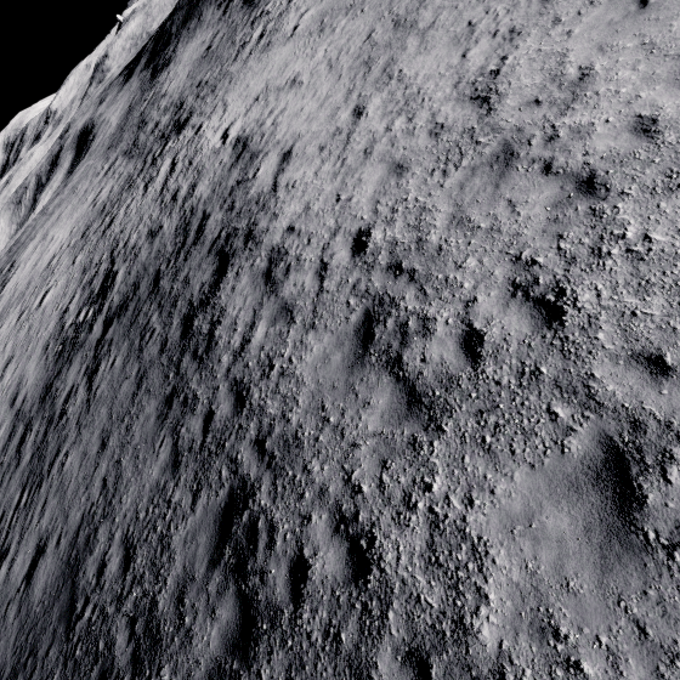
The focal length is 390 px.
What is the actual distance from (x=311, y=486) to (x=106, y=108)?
296 feet

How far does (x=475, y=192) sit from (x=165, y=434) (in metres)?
8.54

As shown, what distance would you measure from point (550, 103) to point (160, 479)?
1087 cm

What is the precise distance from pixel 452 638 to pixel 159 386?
9.08m

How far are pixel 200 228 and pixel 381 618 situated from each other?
13389 millimetres

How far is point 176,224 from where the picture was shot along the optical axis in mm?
16074

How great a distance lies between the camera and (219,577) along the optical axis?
6.27 m

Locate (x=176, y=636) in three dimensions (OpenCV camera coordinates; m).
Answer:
(-2.72, 4.94, 6.24)

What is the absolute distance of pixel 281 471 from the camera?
21.3 feet

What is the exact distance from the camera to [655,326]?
175 inches

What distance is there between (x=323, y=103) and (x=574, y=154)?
32.8 ft

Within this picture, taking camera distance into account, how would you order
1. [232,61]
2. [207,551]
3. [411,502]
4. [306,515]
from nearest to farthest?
[411,502]
[306,515]
[207,551]
[232,61]

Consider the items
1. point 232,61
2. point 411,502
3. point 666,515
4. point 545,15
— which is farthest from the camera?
point 232,61

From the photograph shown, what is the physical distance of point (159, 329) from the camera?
12121mm

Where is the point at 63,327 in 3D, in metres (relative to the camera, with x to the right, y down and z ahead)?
(-13.30, -0.59, 18.40)

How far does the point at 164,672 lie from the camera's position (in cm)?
606

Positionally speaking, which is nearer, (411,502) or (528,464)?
(528,464)

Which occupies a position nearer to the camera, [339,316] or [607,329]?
[607,329]

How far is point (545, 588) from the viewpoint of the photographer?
12.5 feet

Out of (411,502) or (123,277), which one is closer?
(411,502)

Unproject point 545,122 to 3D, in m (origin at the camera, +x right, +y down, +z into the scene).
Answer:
(3.66, -3.87, 7.14)

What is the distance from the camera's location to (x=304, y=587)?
208 inches

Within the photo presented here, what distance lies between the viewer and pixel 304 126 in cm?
1360
